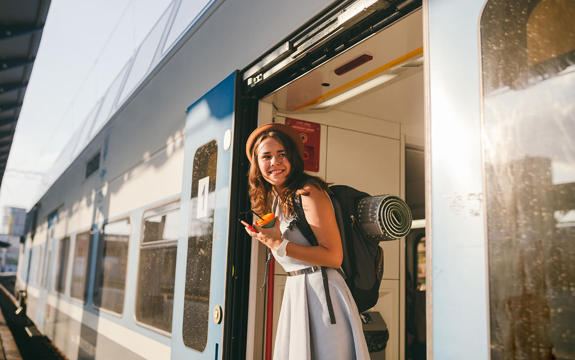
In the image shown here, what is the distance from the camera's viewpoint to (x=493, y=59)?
3.36 feet

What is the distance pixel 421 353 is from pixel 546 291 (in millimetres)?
3085

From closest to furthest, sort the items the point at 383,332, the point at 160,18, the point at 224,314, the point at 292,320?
the point at 292,320
the point at 224,314
the point at 383,332
the point at 160,18

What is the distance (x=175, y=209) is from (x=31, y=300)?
1090 centimetres

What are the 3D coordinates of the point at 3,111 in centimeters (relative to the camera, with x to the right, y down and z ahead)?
(-563, -135, 892)

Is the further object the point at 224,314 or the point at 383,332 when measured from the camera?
the point at 383,332

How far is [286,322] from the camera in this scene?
5.68 ft

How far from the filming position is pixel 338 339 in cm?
162

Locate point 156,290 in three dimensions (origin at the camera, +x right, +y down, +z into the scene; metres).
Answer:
(-0.95, 0.80, 3.27)

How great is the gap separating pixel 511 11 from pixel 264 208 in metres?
1.27

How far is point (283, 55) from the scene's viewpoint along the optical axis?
6.48 feet

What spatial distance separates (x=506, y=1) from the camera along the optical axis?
1.01 m

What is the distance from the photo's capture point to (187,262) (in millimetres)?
2602

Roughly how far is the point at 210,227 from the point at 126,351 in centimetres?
193

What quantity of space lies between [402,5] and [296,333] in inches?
46.4

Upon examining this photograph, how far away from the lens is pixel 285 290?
5.86ft

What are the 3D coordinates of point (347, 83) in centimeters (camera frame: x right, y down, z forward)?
(31, -50, 232)

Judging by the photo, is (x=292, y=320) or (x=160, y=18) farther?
(x=160, y=18)

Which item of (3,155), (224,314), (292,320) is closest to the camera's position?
(292,320)

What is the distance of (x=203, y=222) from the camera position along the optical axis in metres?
2.47

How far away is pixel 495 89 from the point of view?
1009 mm

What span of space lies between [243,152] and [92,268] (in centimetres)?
383
